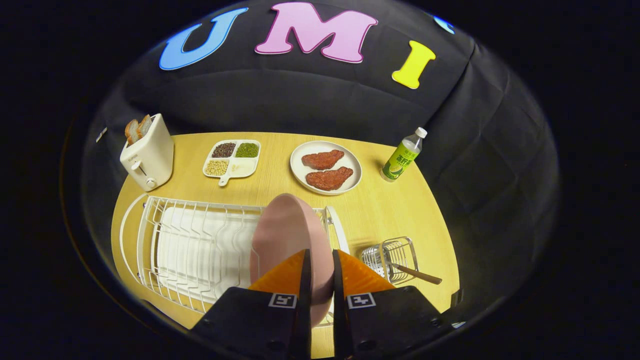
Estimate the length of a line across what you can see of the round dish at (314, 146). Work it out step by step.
Actual span ≈ 20.2 cm
Opposite edges: (290, 156), (360, 179)
Span in the image = √((360 − 290)² + (179 − 156)²) = 74 px
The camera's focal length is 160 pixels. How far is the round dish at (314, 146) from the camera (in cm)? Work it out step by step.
Depth = focal length × actual span / span in the image = 160 × 20.2 / 74 = 43.7 cm
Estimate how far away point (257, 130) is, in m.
0.560
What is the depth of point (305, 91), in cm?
47.0
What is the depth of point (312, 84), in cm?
45.2
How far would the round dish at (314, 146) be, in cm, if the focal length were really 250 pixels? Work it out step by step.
Depth = focal length × actual span / span in the image = 250 × 20.2 / 74 = 68.2 cm
